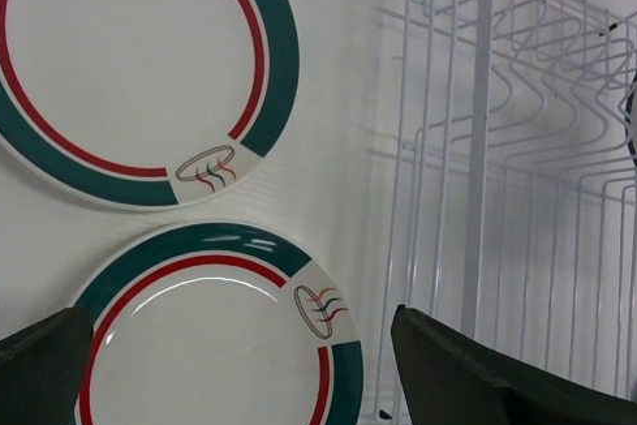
- the plate at (128, 99) L/R of the fingertips: left
- the plate at (128, 99) along-axis offset from the fingertips: 0.183 meters
